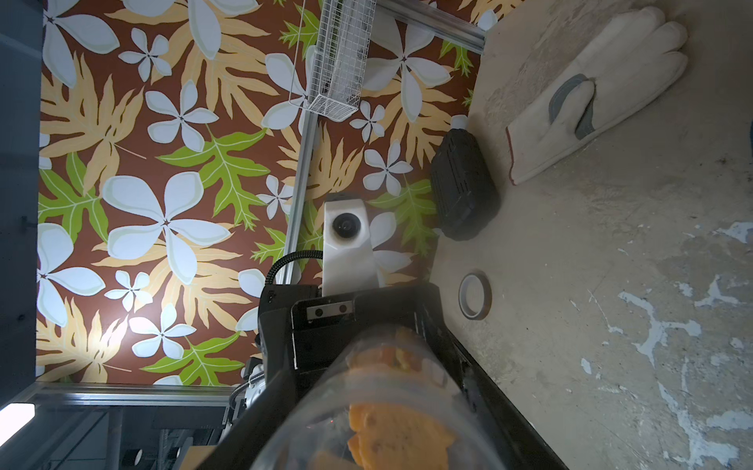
What's the overall length of the black textured case at pixel (466,196)? A rough figure will do.
About 25 cm
How far is the black textured case at pixel (466,196) from me, looking through this camera? A rough figure will do.
About 54 cm
What's the depth to the cream canvas glove at pixel (628,64)? A rough figure will do.
About 33 cm
